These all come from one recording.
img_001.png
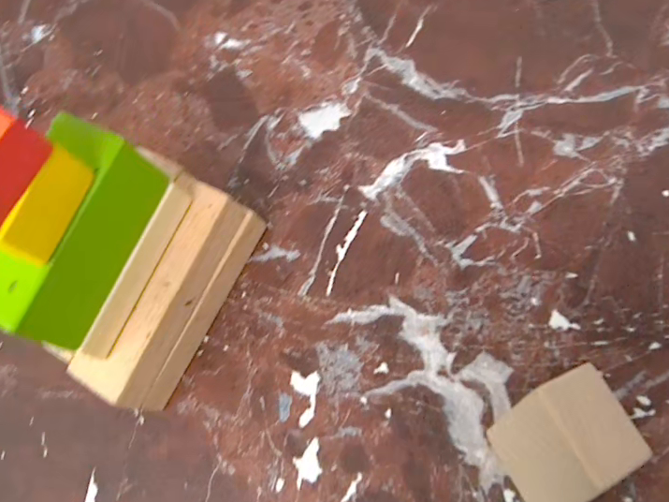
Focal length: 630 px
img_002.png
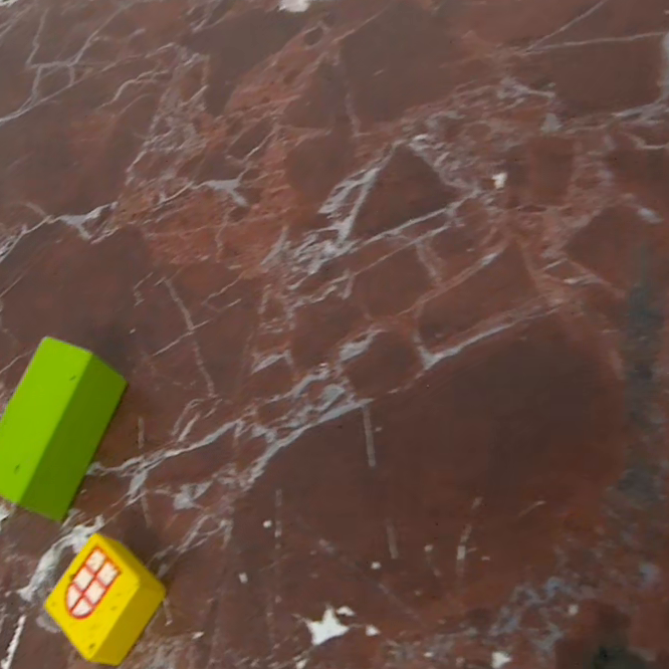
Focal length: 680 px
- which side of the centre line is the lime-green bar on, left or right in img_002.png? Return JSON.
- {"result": "left"}
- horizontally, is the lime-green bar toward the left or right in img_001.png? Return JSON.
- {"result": "left"}
